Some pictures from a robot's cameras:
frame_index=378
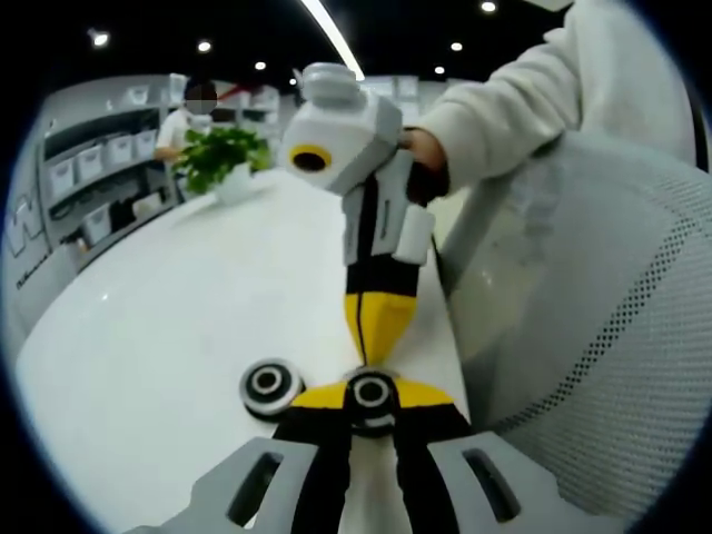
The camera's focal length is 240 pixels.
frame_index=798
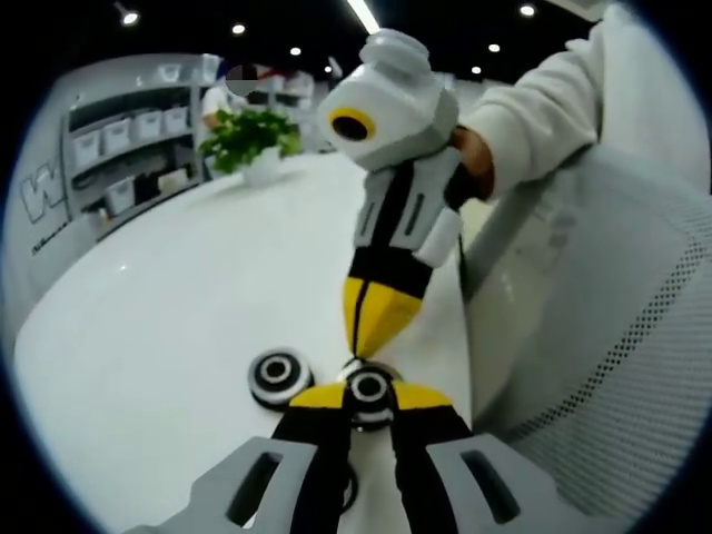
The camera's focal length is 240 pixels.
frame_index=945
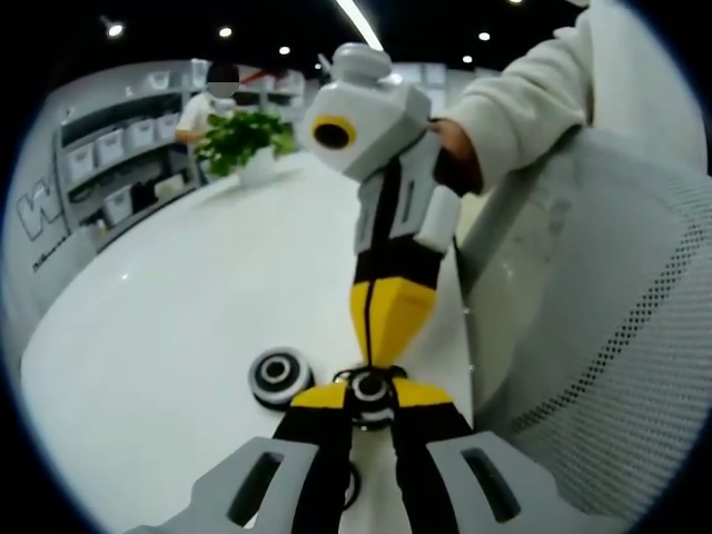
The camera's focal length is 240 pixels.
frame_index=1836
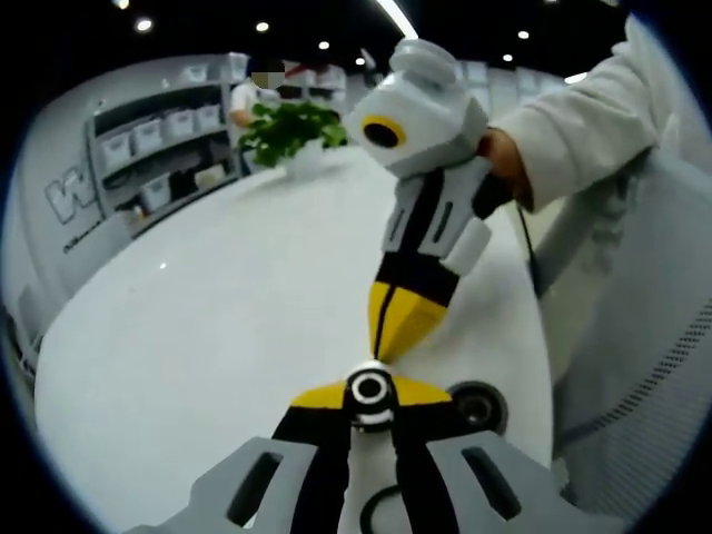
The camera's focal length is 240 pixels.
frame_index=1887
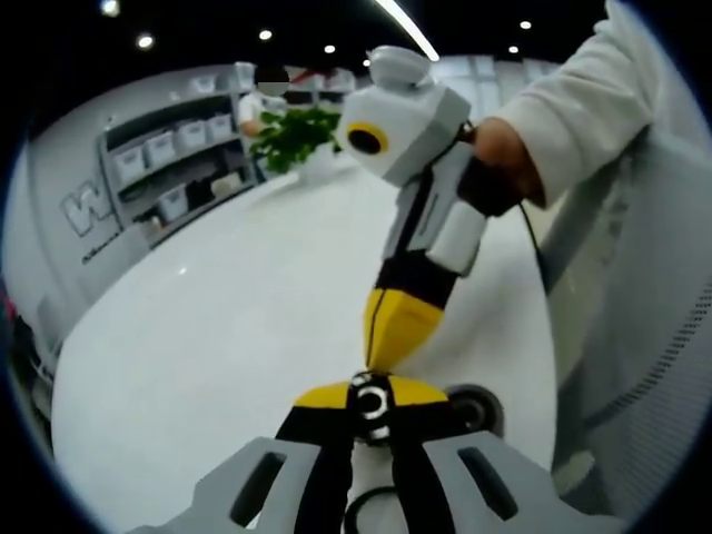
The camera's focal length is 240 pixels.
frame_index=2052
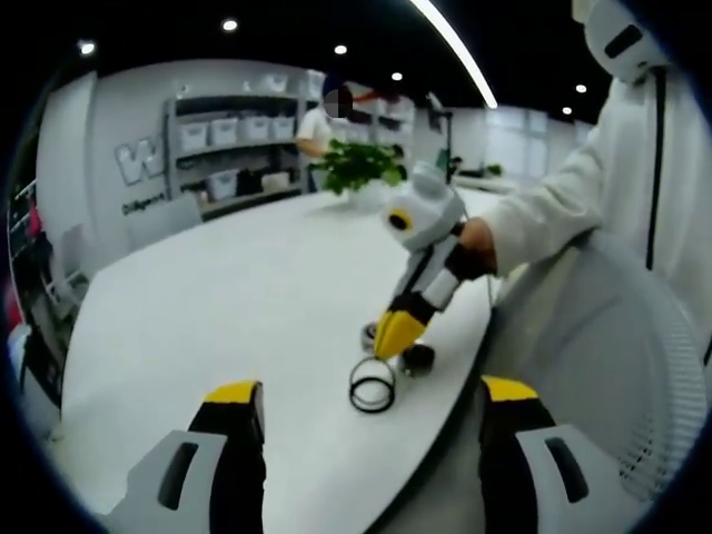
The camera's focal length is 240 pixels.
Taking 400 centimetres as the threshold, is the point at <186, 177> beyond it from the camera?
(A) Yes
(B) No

B

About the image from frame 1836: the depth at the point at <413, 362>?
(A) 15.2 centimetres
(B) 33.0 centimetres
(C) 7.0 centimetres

A

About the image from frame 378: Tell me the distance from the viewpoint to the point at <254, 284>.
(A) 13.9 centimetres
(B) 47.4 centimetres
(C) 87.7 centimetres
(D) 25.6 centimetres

D

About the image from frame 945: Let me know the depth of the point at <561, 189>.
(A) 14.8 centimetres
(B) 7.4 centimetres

A

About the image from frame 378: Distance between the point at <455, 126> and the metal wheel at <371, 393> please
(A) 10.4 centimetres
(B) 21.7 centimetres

B

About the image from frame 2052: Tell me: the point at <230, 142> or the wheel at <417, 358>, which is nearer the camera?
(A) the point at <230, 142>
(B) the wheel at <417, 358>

B

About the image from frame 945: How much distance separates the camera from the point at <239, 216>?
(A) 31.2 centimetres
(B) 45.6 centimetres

B

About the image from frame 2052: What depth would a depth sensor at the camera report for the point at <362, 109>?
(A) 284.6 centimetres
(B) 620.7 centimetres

A

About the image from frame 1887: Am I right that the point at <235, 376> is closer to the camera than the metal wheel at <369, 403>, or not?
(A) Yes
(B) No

B

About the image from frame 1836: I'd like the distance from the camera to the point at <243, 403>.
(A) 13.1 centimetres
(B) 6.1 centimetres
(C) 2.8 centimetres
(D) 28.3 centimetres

A

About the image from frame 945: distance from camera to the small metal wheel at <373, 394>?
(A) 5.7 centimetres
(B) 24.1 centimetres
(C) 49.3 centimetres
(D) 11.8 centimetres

D

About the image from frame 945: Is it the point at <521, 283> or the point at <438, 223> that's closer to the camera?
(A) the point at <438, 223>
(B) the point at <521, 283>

A

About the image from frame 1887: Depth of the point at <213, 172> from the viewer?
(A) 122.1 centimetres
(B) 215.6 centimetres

B

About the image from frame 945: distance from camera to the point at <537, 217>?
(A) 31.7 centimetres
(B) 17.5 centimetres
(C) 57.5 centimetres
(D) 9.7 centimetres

B

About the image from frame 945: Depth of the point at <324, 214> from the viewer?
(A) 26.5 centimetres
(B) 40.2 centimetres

B

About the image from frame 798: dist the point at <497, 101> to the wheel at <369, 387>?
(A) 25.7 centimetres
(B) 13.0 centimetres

A

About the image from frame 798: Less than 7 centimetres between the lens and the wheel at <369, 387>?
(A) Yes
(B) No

B

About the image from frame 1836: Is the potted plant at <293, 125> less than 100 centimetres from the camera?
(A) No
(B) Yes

B

